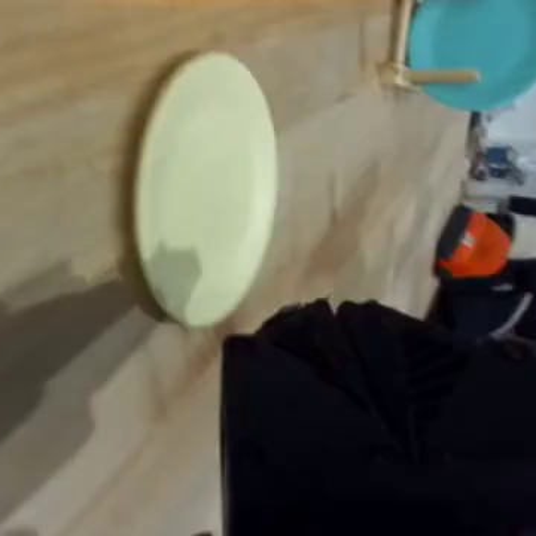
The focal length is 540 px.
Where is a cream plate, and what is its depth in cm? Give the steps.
Pixel: (206, 186)
Opposite edges: (206, 54), (206, 325)
Apparent size = 325 − 54 = 271 px
True size ≈ 11.7 cm
Depth = focal length × true size ÷ apparent size = 540 × 11.7 ÷ 271 = 23.3 cm
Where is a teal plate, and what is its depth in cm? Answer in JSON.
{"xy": [493, 36], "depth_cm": 44.9}
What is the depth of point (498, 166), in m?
2.377
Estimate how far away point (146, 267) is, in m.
0.203
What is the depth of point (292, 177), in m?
0.328
